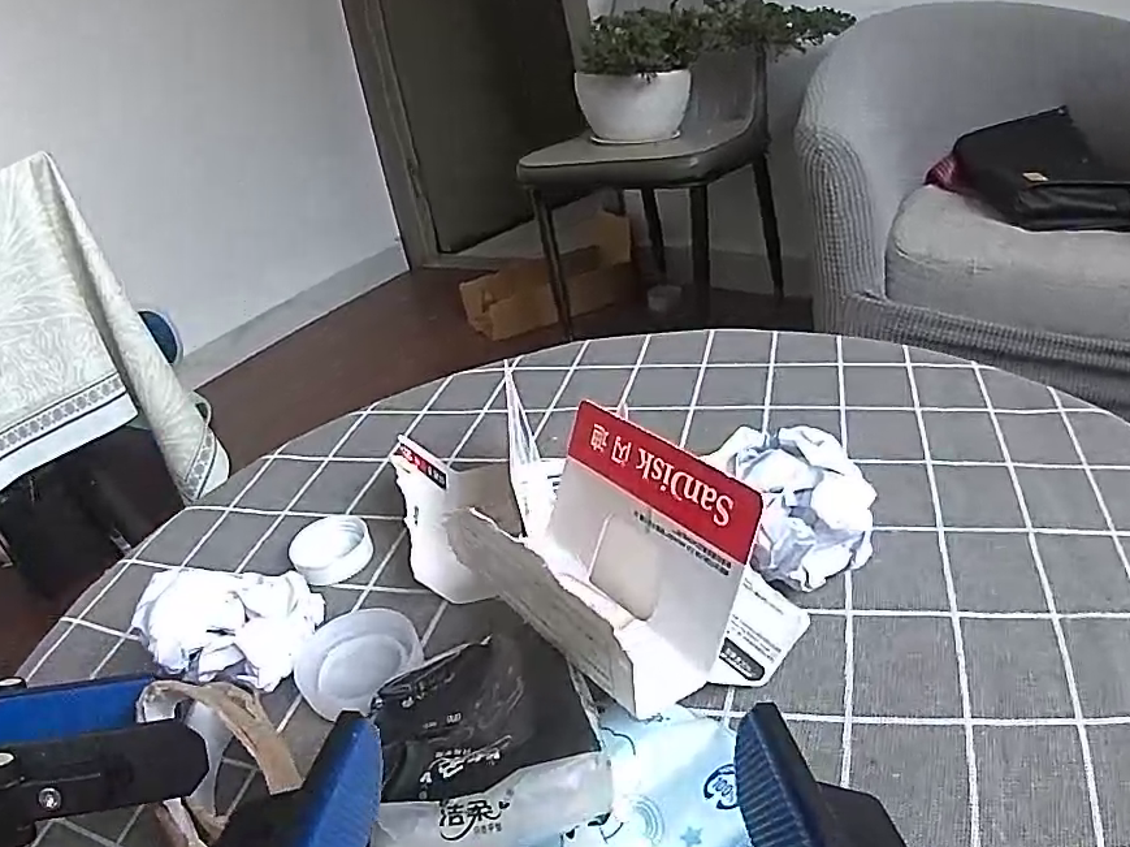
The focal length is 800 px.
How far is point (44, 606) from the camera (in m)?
1.281
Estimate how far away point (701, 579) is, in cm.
19.3
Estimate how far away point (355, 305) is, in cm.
230.9
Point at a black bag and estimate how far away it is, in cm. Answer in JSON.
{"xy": [1038, 173], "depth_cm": 92.6}
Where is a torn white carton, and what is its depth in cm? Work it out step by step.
Pixel: (626, 571)
Edges: (565, 654), (686, 453)
Apparent size = √((686 − 565)² + (654 − 453)²) = 235 px
Actual size ≈ 5.8 cm
Depth = focal length × actual size / apparent size = 800 × 5.8 / 235 = 19.7 cm
